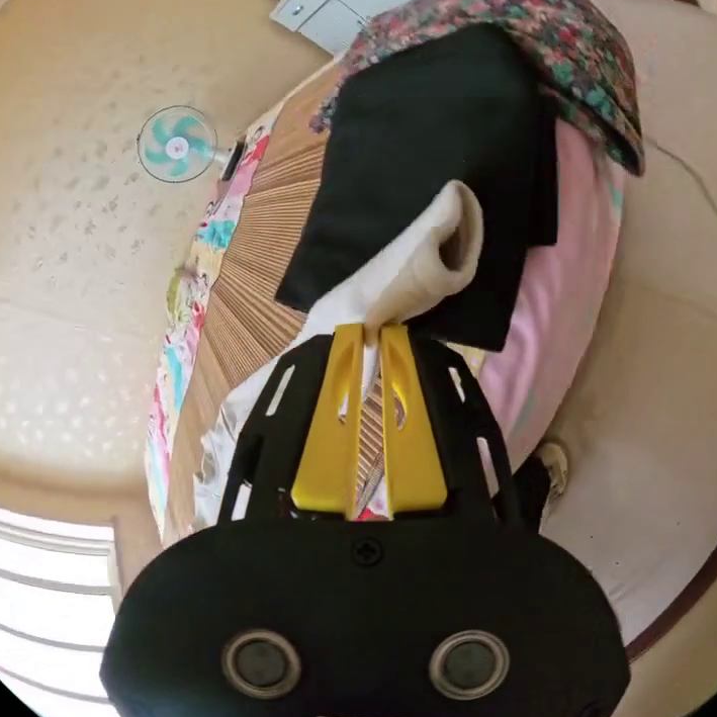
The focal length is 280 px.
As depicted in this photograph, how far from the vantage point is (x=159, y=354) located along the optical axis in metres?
1.520

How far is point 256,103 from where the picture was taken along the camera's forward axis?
1157 millimetres

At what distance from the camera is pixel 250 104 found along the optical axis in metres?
1.144

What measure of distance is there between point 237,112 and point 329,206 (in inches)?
61.19

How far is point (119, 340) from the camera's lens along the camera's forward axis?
52.88 inches

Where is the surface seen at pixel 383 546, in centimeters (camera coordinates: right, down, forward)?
(0.5, 3.7, 4.9)

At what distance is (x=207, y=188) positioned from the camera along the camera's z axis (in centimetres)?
129.0

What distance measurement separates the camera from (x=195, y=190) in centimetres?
125.8

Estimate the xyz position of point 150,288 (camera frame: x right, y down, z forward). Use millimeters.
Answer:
(-1190, -371, 1343)

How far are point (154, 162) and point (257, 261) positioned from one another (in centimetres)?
99.6

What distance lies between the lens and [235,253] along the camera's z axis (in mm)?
783

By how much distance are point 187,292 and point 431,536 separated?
1.404 m

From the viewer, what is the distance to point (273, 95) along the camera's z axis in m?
1.175

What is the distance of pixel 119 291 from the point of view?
1.244 m

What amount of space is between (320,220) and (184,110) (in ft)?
4.086

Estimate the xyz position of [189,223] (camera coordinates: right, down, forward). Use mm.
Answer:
(-955, -729, 1324)
